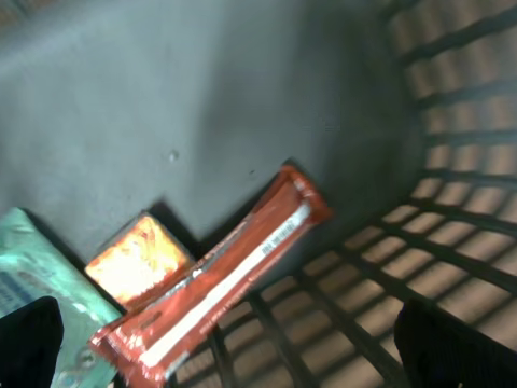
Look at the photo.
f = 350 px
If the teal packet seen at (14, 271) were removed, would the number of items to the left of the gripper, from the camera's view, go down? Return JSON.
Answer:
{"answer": "yes"}
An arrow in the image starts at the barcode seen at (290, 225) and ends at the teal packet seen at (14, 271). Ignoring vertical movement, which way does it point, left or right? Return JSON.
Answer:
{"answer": "left"}
